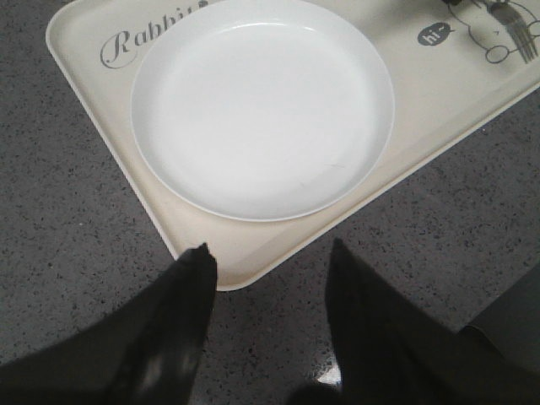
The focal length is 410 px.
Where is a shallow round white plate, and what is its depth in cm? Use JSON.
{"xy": [263, 97], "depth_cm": 31.3}
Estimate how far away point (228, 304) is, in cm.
25.7
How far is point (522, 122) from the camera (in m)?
0.307
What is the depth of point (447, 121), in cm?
30.7
